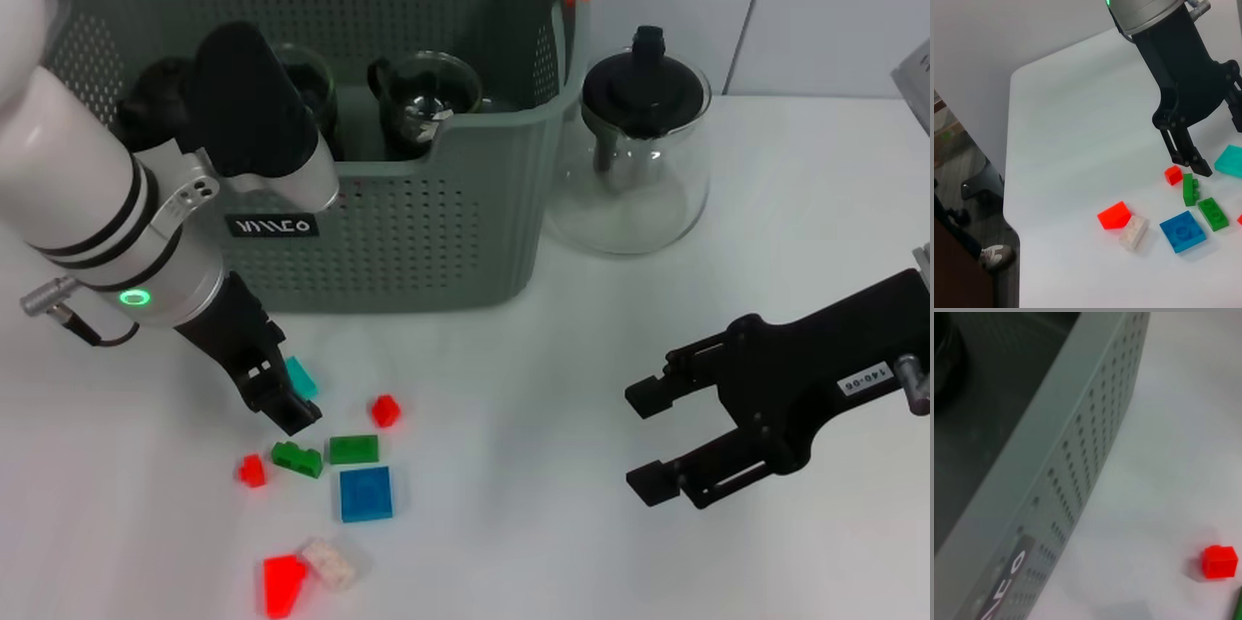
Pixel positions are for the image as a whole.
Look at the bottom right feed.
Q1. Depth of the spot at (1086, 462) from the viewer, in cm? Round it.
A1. 17 centimeters.

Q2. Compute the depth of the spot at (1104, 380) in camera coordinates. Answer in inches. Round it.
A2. 6 inches.

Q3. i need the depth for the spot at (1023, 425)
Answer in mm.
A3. 86 millimeters.

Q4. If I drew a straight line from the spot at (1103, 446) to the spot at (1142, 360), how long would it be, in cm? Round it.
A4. 10 centimeters.

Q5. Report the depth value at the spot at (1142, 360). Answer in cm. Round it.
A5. 27 centimeters.

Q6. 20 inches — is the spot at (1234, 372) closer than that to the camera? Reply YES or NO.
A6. YES.

